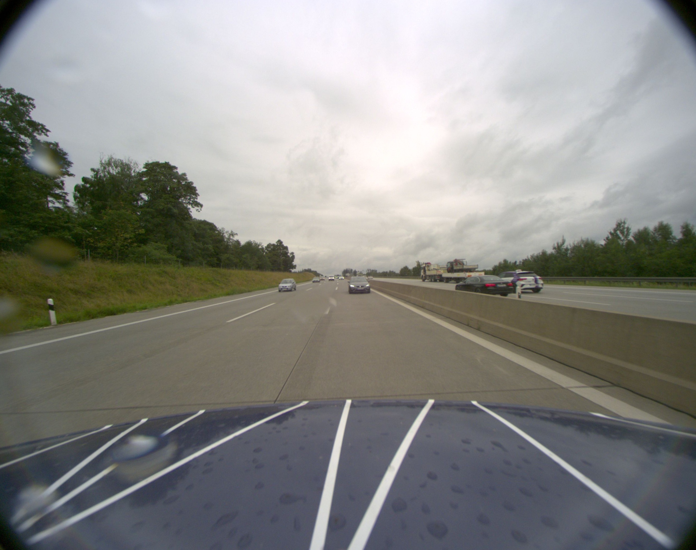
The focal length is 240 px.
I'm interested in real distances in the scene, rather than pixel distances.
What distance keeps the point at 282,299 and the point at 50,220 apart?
84.4 feet

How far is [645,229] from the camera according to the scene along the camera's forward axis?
51.0 m

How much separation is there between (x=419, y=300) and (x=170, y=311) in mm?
13542

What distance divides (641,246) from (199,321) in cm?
7569

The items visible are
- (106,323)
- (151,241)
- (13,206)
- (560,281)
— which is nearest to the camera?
(106,323)

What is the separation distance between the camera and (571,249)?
205ft

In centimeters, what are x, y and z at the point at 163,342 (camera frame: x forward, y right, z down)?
(688, -522, 181)

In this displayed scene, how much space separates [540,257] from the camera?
69.8m

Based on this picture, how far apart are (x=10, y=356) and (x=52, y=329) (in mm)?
5251

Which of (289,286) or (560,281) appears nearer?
(560,281)

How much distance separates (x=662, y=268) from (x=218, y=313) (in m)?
65.8

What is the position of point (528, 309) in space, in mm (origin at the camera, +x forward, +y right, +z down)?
(10623, 7774, 1389)

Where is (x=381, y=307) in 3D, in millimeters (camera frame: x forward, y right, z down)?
(12087, 1580, 1466)

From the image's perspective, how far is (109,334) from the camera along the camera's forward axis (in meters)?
8.11

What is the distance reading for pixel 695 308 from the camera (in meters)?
9.39

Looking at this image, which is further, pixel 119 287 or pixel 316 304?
pixel 119 287

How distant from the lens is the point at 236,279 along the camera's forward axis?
1547 inches

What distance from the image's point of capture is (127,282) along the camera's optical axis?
19.5 m

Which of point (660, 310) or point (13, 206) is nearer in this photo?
point (660, 310)

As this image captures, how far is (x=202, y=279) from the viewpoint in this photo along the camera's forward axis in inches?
1189

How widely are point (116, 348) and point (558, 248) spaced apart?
87650mm

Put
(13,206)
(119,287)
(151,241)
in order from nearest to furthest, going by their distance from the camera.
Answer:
(119,287) < (13,206) < (151,241)

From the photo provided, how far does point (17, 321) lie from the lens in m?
11.1
